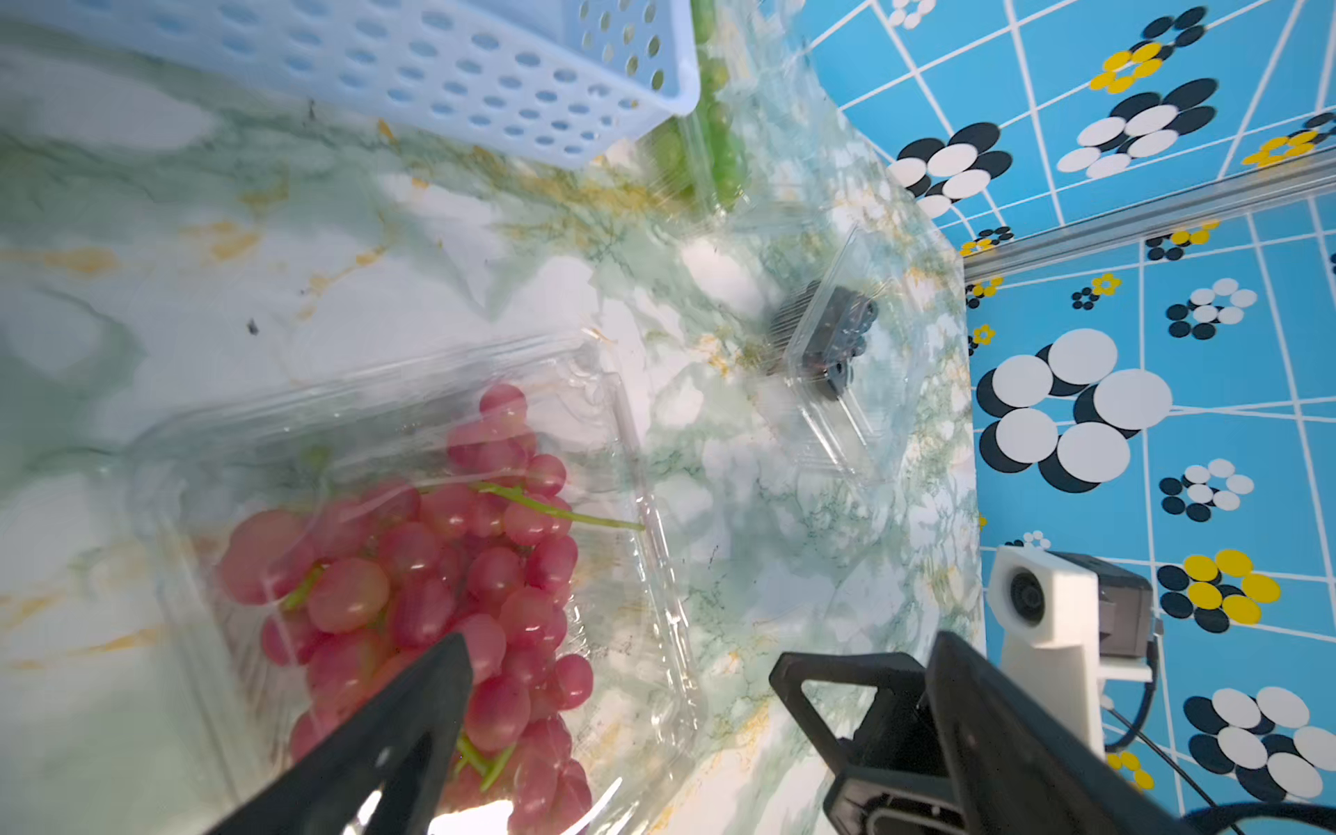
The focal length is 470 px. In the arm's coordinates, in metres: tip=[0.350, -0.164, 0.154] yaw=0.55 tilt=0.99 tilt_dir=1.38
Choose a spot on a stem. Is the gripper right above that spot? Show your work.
Stem: pixel (498, 767)
Where the gripper would land: (495, 591)
Offset right in the picture ≈ -0.002 m
Offset up in the picture ≈ -0.045 m
Picture right, in the arm's axes = (cos(yaw), sin(yaw)) = (cos(0.55), sin(0.55)) = (0.853, 0.523)
Picture up, in the arm's axes = (-sin(yaw), cos(yaw)) = (-0.523, 0.853)
Move = offset right · picture right + offset up · picture up = -0.002 · (0.853, 0.523) + (-0.045) · (-0.523, 0.853) = (0.022, -0.039) m
Goal = tip + move = (0.350, -0.164) + (0.022, -0.039) = (0.372, -0.203) m
Distance to move = √(0.022² + (-0.039)²) = 0.045 m
Lined up (within 0.02 m)? 0.045 ≥ 0.02, so no
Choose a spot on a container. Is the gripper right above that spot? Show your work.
Container: pixel (303, 454)
Where the gripper would land: (495, 591)
Offset right in the picture ≈ -0.051 m
Offset up in the picture ≈ 0.044 m
Picture right, in the arm's axes = (cos(yaw), sin(yaw)) = (cos(0.55), sin(0.55)) = (0.853, 0.523)
Picture up, in the arm's axes = (-sin(yaw), cos(yaw)) = (-0.523, 0.853)
Move = offset right · picture right + offset up · picture up = -0.051 · (0.853, 0.523) + 0.044 · (-0.523, 0.853) = (-0.067, 0.011) m
Goal = tip + move = (0.350, -0.164) + (-0.067, 0.011) = (0.283, -0.153) m
Distance to move = √((-0.067)² + 0.011²) = 0.068 m
Lined up (within 0.02 m)? 0.068 ≥ 0.02, so no
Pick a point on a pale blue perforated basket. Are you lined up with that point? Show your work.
Pale blue perforated basket: pixel (540, 79)
Where the gripper would land: (495, 591)
Offset right in the picture ≈ -0.004 m
Offset up in the picture ≈ 0.175 m
Picture right, in the arm's axes = (cos(yaw), sin(yaw)) = (cos(0.55), sin(0.55)) = (0.853, 0.523)
Picture up, in the arm's axes = (-sin(yaw), cos(yaw)) = (-0.523, 0.853)
Move = offset right · picture right + offset up · picture up = -0.004 · (0.853, 0.523) + 0.175 · (-0.523, 0.853) = (-0.095, 0.147) m
Goal = tip + move = (0.350, -0.164) + (-0.095, 0.147) = (0.255, -0.017) m
Distance to move = √((-0.095)² + 0.147²) = 0.175 m
Lined up (within 0.02 m)? 0.175 ≥ 0.02, so no
